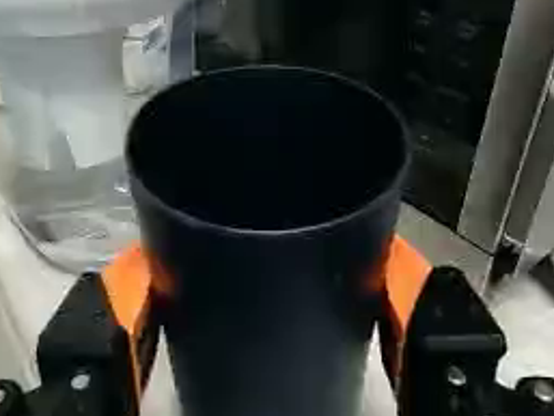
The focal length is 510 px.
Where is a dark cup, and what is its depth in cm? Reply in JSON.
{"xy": [266, 169], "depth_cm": 18.1}
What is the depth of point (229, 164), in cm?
17.7
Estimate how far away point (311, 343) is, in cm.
12.8
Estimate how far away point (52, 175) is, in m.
0.291
